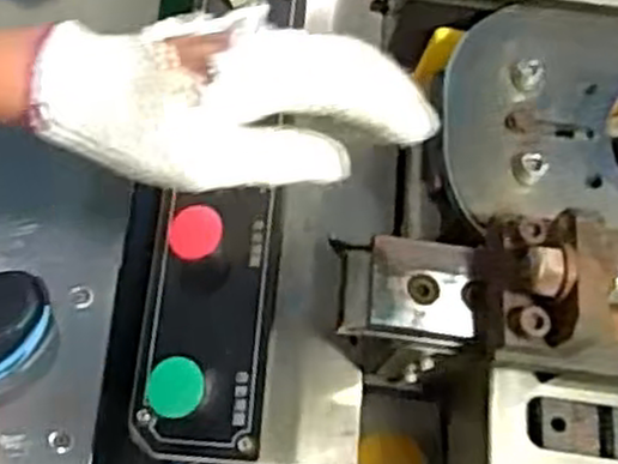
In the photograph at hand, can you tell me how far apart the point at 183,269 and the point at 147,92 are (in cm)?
26.3

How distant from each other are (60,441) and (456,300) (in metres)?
0.412

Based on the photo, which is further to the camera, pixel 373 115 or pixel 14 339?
pixel 14 339

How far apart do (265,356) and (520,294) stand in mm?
196

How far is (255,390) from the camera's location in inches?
24.10

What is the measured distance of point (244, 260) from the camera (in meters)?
0.641

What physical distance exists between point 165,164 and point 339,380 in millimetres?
259

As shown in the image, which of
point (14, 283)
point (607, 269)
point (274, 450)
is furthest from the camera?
point (14, 283)

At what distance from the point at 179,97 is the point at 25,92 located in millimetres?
74

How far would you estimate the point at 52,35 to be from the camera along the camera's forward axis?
416mm

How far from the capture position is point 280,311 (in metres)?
0.632

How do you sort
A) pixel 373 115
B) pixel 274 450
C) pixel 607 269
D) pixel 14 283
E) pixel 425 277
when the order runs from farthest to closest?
pixel 14 283
pixel 274 450
pixel 425 277
pixel 607 269
pixel 373 115

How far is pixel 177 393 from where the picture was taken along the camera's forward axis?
599 millimetres

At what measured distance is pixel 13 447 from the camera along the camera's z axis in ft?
2.534

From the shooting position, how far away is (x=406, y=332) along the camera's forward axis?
517 millimetres

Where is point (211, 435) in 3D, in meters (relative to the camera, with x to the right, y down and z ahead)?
(-0.065, 0.135, 0.603)

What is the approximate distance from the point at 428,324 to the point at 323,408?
12.2 centimetres

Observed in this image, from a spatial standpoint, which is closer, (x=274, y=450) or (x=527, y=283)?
(x=527, y=283)

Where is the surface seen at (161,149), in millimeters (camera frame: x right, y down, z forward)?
(-66, -37, 402)

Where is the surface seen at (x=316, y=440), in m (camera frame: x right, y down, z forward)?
(0.004, 0.134, 0.599)

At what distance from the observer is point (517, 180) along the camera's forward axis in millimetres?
569

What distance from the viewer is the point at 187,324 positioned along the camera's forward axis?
0.624 metres

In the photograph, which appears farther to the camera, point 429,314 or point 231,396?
point 231,396
